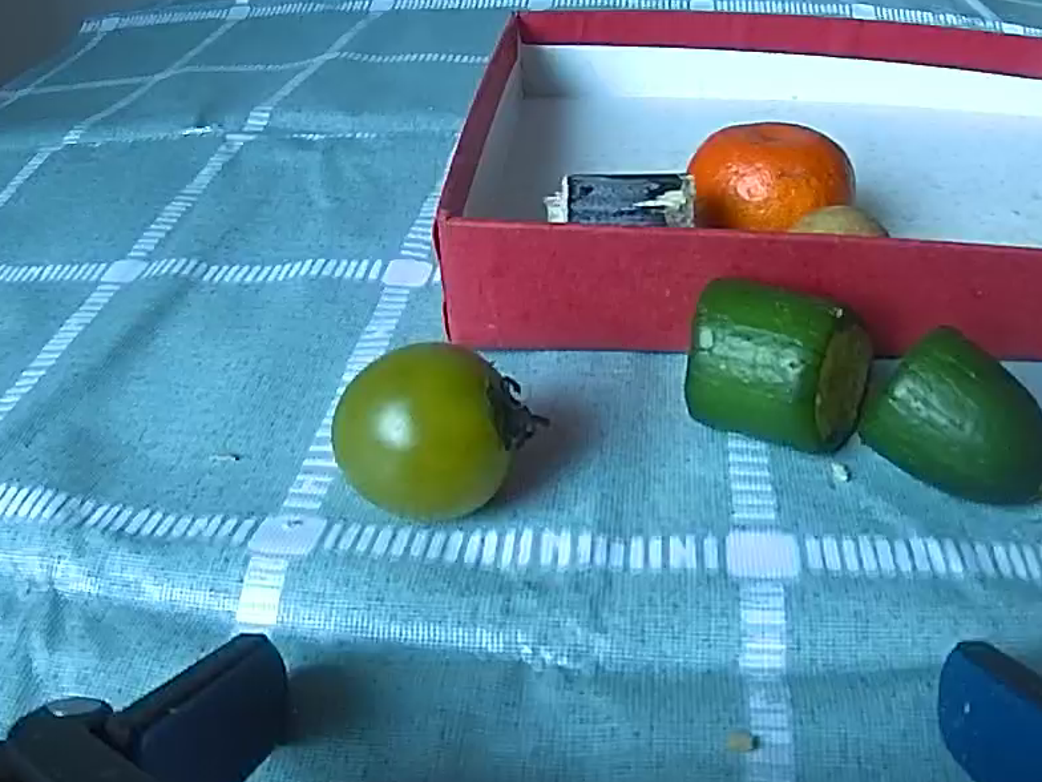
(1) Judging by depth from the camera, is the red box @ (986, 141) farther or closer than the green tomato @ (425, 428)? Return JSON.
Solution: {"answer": "farther"}
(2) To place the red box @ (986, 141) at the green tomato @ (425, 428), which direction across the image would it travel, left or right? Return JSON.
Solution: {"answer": "left"}
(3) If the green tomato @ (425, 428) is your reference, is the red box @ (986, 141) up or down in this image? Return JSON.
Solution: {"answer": "up"}
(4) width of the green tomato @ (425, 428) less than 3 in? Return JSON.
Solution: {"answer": true}
